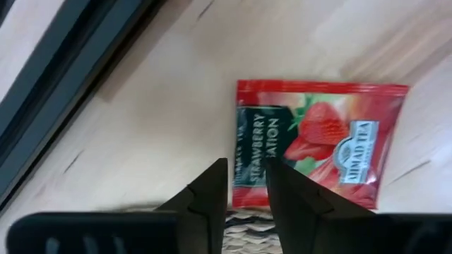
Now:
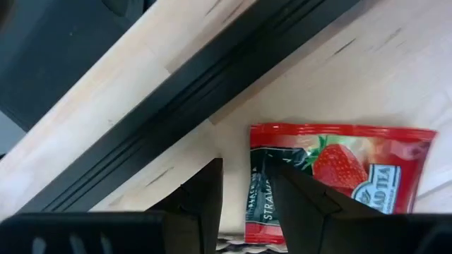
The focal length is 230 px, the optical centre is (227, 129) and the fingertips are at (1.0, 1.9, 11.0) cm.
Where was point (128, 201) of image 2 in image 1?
[52, 190]
